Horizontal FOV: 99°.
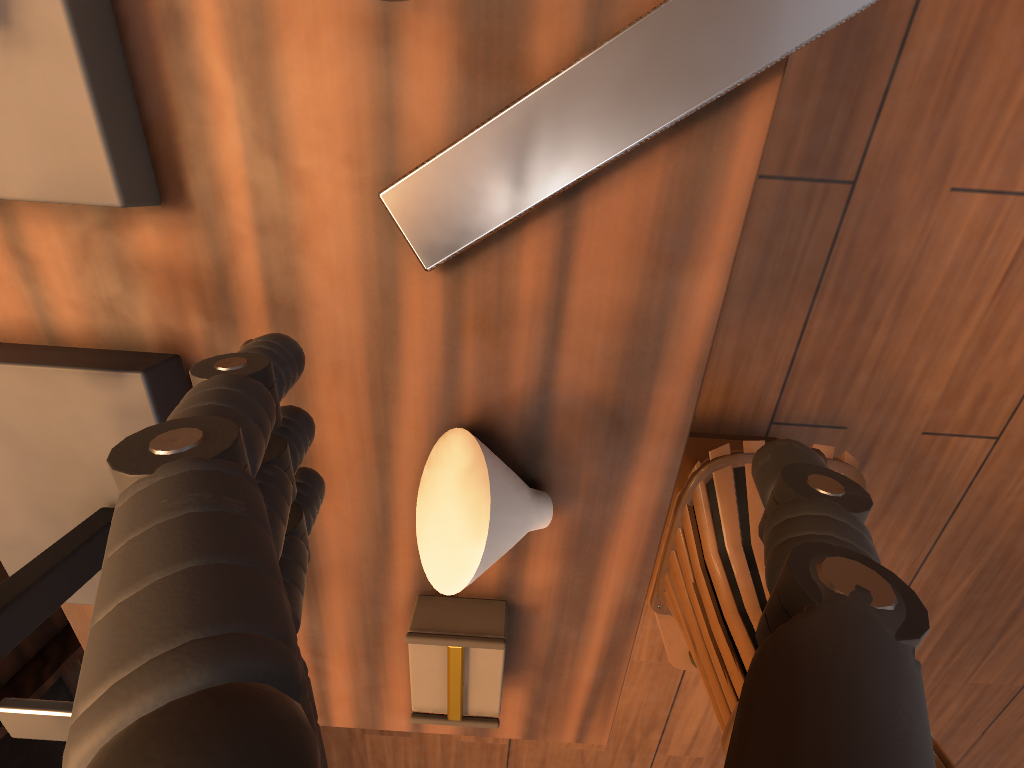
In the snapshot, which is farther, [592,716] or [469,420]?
[592,716]

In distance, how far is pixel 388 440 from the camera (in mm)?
240

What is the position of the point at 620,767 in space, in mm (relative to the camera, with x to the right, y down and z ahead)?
(411, 1452, 1657)

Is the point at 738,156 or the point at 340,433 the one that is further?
the point at 340,433

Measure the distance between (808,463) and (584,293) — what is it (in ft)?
0.38

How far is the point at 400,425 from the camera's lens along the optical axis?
0.24 metres

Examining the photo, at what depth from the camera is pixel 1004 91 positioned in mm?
759

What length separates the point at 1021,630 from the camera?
4.254 ft

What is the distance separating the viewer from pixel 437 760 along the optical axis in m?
1.67

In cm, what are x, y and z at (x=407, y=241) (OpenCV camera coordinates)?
(-4.4, -6.0, 18.5)

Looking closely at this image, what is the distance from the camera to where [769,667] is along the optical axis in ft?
0.22

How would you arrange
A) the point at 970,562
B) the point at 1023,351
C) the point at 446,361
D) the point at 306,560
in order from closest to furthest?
1. the point at 306,560
2. the point at 446,361
3. the point at 1023,351
4. the point at 970,562

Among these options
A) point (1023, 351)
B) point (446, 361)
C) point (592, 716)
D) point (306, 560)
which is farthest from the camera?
point (1023, 351)

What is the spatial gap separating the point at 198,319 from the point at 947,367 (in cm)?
134.7

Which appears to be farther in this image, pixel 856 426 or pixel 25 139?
pixel 856 426

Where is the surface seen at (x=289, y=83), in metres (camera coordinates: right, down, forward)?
(-0.088, -0.119, 0.173)

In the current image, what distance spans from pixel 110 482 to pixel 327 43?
0.23m

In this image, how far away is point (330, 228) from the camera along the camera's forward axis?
0.640 ft

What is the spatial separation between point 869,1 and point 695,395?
157 millimetres

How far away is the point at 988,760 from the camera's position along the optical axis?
1.57m

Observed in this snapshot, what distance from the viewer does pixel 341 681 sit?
32.9 centimetres

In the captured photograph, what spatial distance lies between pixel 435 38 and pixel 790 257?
93.6 cm

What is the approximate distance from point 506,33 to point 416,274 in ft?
0.33
